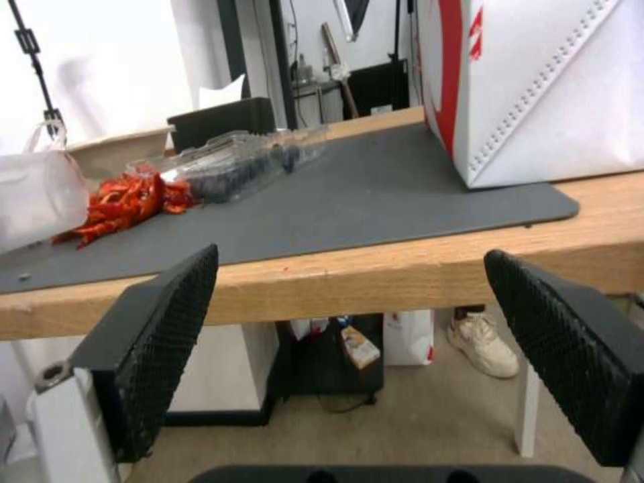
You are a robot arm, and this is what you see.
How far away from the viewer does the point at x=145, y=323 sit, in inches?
3.2 inches
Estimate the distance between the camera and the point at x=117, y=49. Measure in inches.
33.5 inches
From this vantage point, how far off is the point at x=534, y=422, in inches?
33.2 inches
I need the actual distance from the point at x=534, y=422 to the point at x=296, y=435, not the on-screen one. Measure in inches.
27.4 inches
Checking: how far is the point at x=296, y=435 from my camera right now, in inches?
42.4 inches
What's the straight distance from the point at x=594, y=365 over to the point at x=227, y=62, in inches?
40.9 inches
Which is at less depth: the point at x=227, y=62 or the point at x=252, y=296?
The point at x=252, y=296
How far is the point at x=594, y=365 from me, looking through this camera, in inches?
2.8 inches
